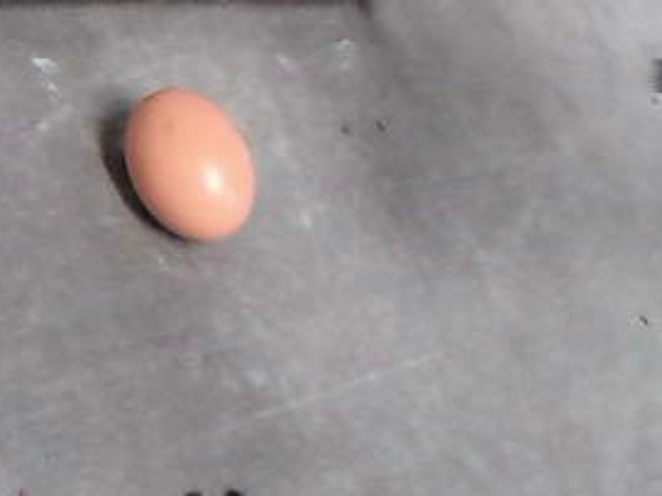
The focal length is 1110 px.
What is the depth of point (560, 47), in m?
0.657
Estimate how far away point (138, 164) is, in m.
0.397
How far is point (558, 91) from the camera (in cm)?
62.8
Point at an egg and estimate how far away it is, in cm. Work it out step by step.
Position in the image: (184, 150)
Edge pixels: (145, 98), (233, 230)
Size in the image = √((233 − 145)² + (230 − 98)²) = 159 px
True size ≈ 5.8 cm
Depth = focal length × true size / size in the image = 1110 × 5.8 / 159 = 40.5 cm
